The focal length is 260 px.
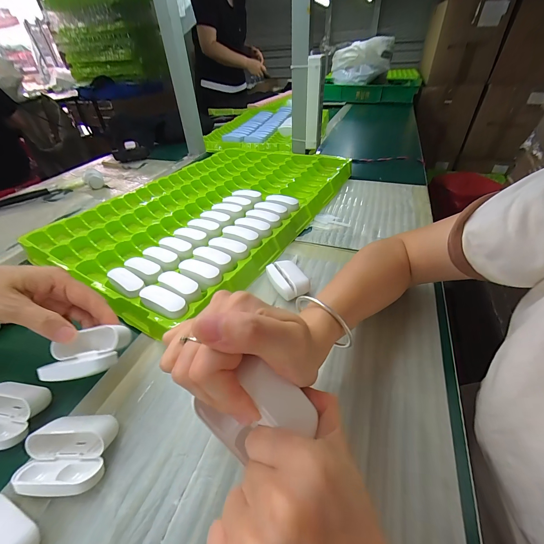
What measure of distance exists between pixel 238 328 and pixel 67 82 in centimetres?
288.7

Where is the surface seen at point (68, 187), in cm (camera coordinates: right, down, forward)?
(-50.9, -21.2, 65.4)

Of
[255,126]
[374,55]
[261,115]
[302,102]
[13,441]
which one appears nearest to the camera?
[13,441]

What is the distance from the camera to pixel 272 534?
93mm

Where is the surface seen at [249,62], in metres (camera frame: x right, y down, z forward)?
(-0.139, -1.289, 1.613)

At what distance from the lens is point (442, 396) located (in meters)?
0.257

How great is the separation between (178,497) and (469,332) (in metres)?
0.528

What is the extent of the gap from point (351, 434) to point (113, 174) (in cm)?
87.5

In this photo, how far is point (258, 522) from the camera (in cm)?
9.9

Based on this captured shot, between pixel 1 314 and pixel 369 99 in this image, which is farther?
pixel 369 99

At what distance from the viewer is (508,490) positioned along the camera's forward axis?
8.51 inches

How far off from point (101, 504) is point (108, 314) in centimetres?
15.2

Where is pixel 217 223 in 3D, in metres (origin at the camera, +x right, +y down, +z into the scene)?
(-0.091, -0.080, 0.438)

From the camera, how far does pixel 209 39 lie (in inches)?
56.87

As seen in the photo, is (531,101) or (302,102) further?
(531,101)

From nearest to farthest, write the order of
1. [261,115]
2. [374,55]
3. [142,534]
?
1. [142,534]
2. [261,115]
3. [374,55]

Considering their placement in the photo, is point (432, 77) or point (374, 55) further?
point (432, 77)

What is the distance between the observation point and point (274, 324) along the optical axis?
129 mm

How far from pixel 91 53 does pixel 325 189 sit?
2.427m

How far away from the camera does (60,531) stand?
18.5 cm

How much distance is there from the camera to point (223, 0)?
4.620 feet

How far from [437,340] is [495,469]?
117 mm

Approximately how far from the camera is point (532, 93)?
5.291 ft
